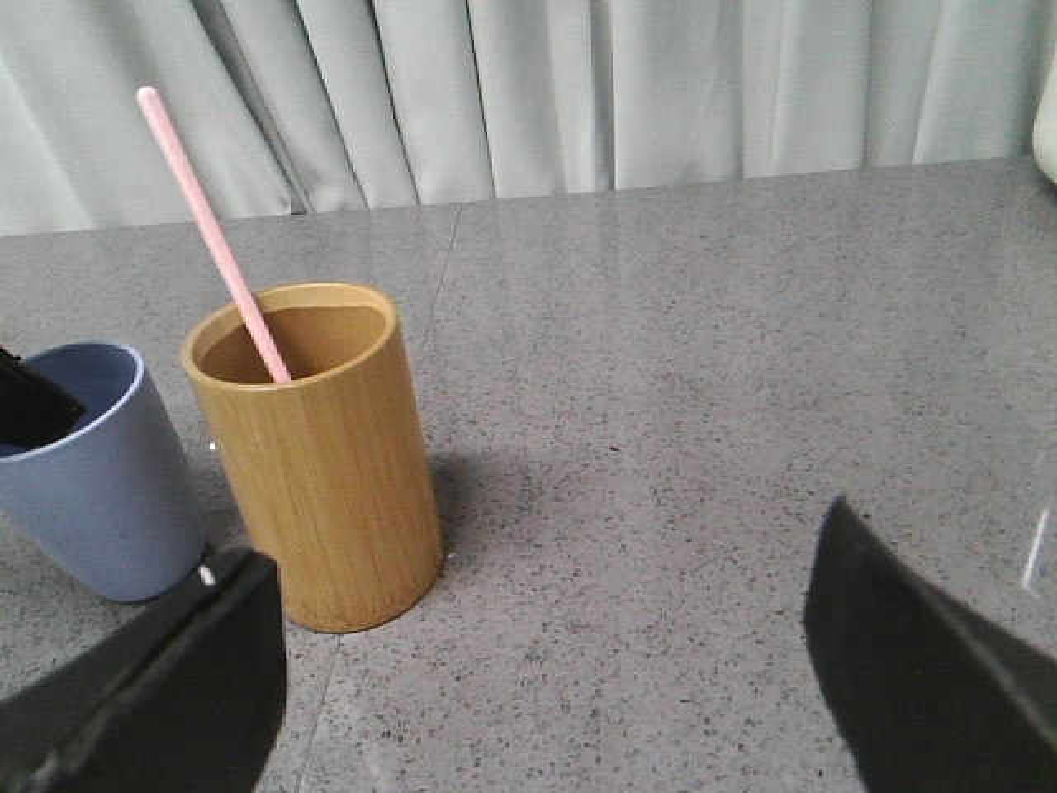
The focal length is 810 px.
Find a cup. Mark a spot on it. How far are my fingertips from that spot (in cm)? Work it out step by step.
Where the fingertips would meet: at (544, 600), depth ~ 11.7 cm
Cup: at (321, 450), depth ~ 29.9 cm
Forward = object depth - fingertip depth = 29.9 - 11.7 = 18.2 cm
Right of the fingertips ~ -7.7 cm
Down from the fingertips ~ -0.5 cm
Straight-line distance = sqrt(forward**2 + right**2 + down**2) = sqrt(18.2**2 + (-7.7)**2 + (-0.5)**2) = 19.8 cm
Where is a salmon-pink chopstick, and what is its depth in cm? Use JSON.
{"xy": [149, 98], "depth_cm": 31.2}
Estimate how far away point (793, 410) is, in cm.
45.0
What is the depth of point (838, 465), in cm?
41.0
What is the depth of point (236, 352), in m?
0.338
